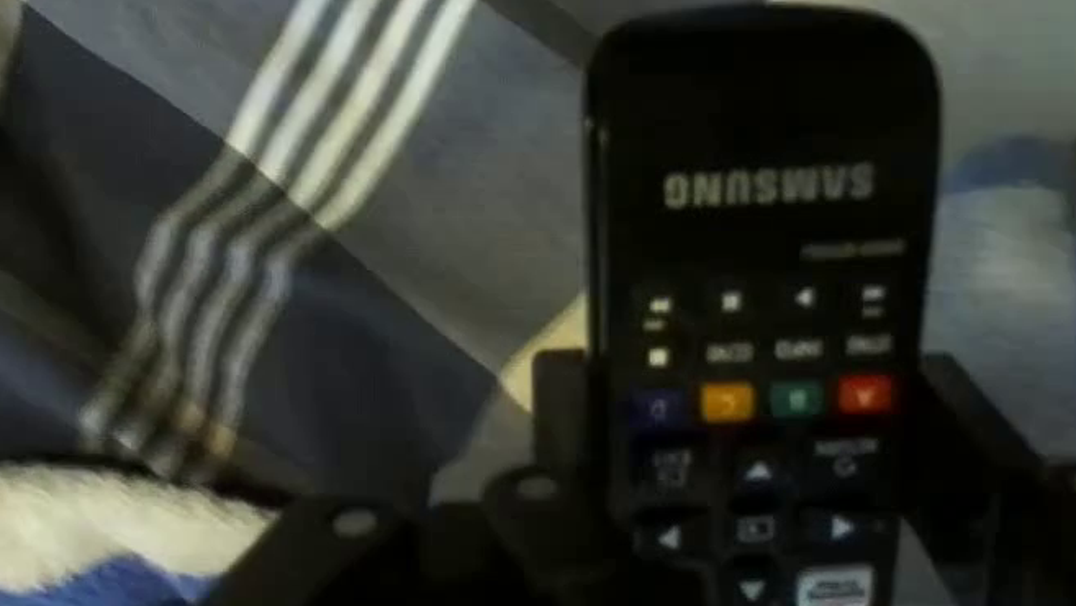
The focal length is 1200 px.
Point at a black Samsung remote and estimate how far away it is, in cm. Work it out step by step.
Location: (762, 223)
Edge pixels: (589, 343), (919, 359)
Apparent size = √((919 − 589)² + (359 − 343)²) = 330 px
Real size ≈ 4.1 cm
Distance from the camera = focal length × real size ÷ apparent size = 1200 × 4.1 ÷ 330 = 14.9 cm
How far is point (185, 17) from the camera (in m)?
0.296
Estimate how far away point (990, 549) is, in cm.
13.5
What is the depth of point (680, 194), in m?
0.137
